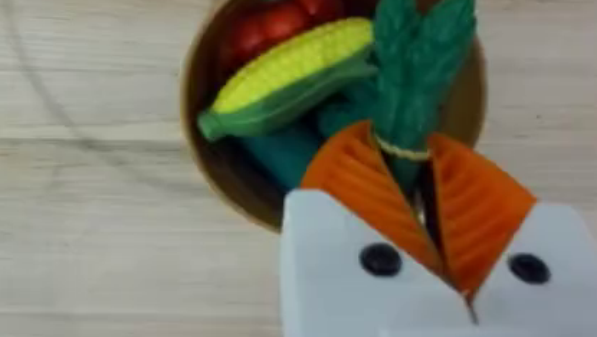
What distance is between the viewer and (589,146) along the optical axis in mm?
353

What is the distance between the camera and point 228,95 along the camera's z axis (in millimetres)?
235

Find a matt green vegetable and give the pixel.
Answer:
(416,65)

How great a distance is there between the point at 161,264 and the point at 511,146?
0.828ft

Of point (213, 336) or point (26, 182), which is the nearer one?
point (26, 182)

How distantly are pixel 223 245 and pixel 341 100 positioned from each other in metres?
0.155

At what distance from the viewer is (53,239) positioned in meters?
0.363

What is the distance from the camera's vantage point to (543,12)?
1.052 ft

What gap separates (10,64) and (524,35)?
319 mm

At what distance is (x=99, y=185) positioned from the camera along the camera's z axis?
0.350 m

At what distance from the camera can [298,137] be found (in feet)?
0.867

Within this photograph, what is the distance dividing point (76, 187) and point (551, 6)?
1.060ft

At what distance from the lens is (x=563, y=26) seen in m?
0.324

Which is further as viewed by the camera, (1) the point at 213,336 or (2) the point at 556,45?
(1) the point at 213,336

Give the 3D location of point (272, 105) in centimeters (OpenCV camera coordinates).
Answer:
(-1.2, -2.8, 23.1)

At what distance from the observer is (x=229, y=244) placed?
0.370 m

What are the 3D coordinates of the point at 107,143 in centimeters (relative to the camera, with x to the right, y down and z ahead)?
(-12.7, -1.7, 33.9)

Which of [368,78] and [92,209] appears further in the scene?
[92,209]
